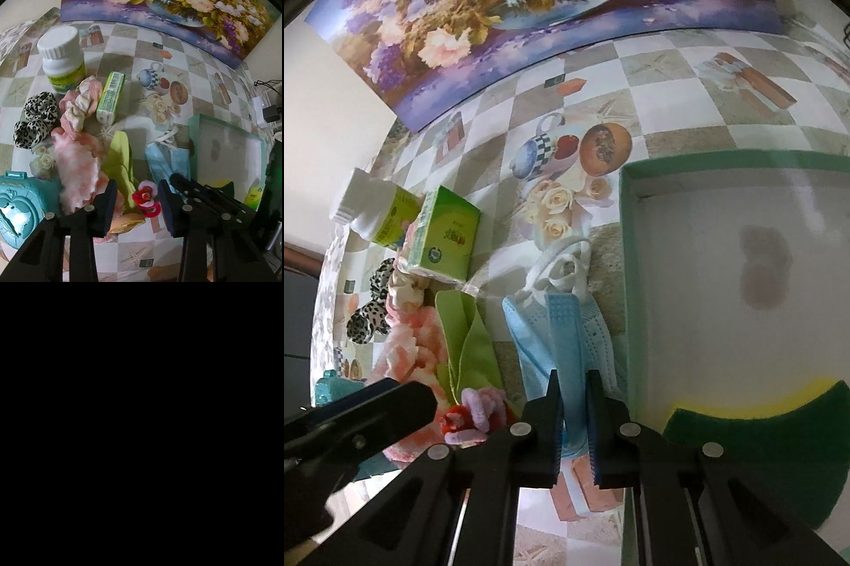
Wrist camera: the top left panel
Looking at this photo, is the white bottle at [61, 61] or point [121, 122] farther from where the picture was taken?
point [121, 122]
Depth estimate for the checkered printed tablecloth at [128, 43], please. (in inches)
9.3
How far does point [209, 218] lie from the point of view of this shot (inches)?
2.5
